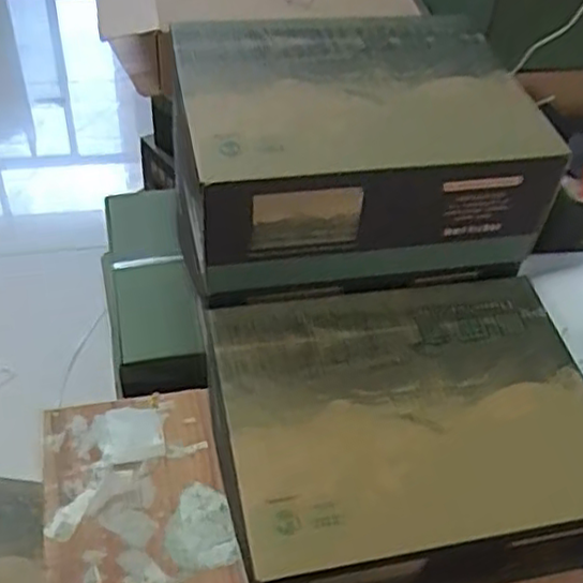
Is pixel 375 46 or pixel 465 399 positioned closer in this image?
pixel 465 399

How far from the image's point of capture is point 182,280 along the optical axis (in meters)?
1.061

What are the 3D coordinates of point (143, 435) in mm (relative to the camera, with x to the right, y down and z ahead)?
(-148, 144, 740)

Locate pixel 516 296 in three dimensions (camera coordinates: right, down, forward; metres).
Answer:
(0.222, 0.005, 0.723)

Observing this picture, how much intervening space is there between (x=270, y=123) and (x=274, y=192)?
0.077 metres

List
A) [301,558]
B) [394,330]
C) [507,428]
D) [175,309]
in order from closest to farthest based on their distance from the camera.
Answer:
[301,558], [507,428], [394,330], [175,309]

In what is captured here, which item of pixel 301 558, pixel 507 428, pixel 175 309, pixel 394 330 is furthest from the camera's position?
pixel 175 309

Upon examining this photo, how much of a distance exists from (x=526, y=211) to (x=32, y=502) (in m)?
0.919

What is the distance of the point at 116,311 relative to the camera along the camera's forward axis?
109.3cm

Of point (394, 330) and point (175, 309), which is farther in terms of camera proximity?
point (175, 309)

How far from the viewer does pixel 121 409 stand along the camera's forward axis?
0.761 meters

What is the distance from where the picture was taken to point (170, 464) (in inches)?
28.47

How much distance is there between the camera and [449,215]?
65.7 cm

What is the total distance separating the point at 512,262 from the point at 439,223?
125 mm

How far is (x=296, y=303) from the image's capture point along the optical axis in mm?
696

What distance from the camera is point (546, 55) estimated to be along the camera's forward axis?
0.934 meters

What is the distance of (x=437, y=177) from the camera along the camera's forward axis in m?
0.618

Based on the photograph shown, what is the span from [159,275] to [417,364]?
0.499 m

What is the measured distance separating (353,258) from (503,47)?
1.353 feet

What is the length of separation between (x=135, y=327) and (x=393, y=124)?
578 mm

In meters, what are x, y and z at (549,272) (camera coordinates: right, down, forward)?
(0.295, -0.021, 0.836)

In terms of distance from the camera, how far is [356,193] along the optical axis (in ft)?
2.027

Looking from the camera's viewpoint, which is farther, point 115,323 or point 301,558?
point 115,323
